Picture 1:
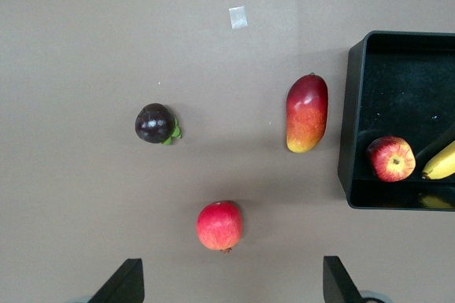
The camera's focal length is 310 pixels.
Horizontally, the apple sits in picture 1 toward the right.
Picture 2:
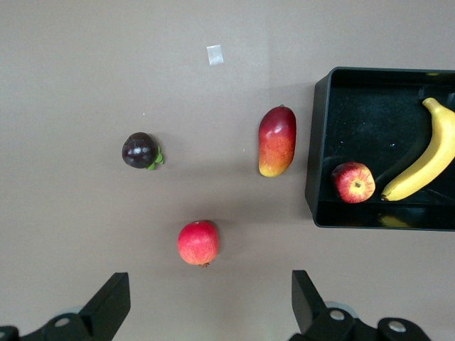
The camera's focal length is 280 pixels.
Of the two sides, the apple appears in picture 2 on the right.
